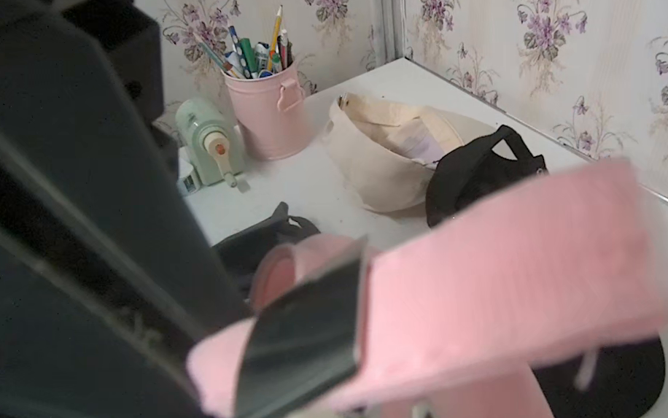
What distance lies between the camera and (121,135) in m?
0.08

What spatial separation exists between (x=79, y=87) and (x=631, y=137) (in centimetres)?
65.0

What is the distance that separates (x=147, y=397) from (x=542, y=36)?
0.69 metres

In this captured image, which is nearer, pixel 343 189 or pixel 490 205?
pixel 490 205

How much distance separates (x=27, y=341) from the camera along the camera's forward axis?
0.07 metres

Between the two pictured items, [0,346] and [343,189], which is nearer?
[0,346]

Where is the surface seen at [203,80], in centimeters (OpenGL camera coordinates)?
(-19.3, 18.7, -80.1)

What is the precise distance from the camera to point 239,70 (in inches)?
25.85

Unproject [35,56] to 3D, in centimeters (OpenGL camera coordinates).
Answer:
(-4.2, 2.1, -8.1)

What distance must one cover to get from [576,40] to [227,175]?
18.92 inches

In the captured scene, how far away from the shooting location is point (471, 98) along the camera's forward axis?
74.6 centimetres

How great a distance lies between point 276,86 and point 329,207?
0.523 ft

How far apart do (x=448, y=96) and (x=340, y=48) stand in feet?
0.77

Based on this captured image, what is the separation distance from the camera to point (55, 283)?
0.236 ft

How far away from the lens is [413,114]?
2.148ft

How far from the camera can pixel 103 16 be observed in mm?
111

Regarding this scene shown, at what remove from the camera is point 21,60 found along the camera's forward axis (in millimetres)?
79

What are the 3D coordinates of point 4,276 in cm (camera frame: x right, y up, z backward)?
(-3.9, -0.7, -7.0)

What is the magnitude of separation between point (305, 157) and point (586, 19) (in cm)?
40.9

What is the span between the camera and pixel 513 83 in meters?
0.71
